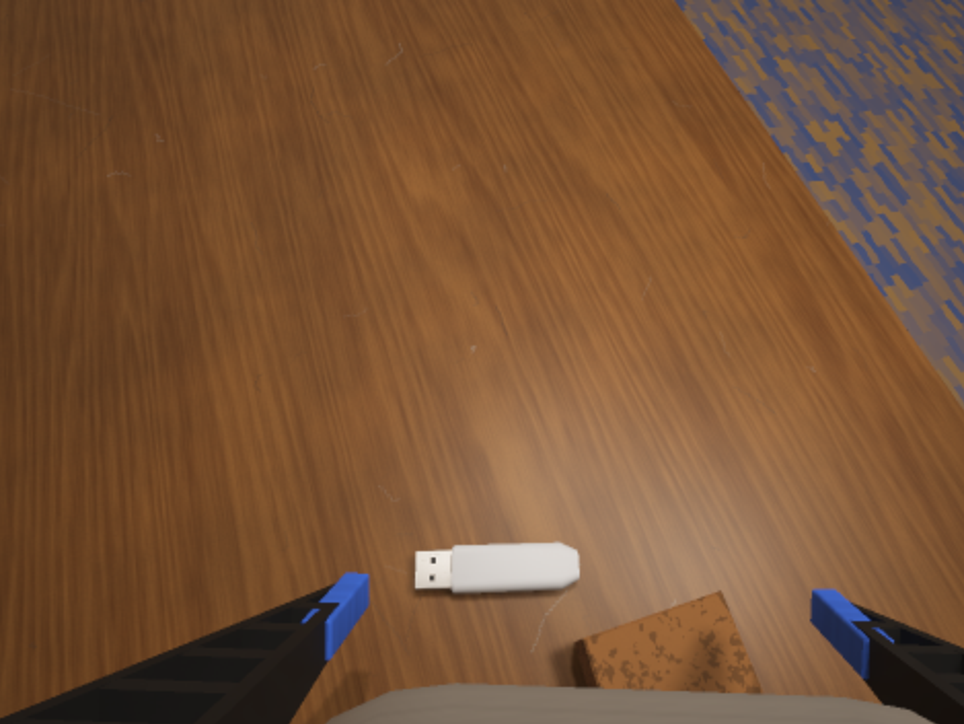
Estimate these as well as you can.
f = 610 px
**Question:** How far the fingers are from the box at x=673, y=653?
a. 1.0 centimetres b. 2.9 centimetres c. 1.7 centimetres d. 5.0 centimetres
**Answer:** d

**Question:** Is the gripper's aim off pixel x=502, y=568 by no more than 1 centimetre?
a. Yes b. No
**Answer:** b

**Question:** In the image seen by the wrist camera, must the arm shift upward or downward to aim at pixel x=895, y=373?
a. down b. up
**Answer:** b

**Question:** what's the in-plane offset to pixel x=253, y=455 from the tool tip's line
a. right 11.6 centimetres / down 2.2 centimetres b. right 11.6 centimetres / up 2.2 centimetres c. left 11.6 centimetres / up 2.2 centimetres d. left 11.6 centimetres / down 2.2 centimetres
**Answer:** c

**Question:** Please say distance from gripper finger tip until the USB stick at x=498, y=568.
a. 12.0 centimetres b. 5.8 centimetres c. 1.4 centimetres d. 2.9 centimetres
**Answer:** b

